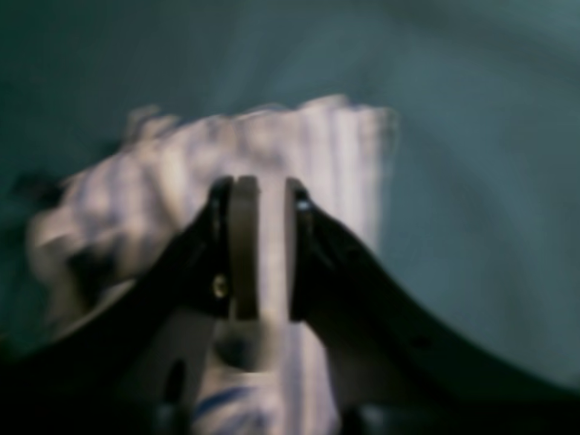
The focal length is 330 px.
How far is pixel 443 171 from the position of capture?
244 millimetres

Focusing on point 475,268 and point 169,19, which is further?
point 169,19

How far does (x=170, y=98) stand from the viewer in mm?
271

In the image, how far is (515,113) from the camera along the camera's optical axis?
246 millimetres

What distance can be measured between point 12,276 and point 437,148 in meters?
0.34

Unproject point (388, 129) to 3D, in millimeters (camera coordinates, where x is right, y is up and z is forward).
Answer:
(73, 65, 251)

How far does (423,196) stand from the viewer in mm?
242

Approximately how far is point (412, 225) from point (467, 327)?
7.5 centimetres

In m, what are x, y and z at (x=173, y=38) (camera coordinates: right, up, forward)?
(-0.102, 0.156, 0.282)

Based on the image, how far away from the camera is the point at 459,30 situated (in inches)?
10.23

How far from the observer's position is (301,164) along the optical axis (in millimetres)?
233

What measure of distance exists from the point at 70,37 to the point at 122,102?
93mm

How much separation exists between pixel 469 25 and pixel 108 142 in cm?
30.0

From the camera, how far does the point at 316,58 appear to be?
26.6 centimetres

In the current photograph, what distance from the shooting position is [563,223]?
0.23 metres

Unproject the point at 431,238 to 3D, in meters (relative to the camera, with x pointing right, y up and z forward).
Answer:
(0.097, -0.014, 0.237)

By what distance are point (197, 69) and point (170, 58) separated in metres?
0.03

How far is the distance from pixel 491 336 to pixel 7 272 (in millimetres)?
364

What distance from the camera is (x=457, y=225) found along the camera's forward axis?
237 mm
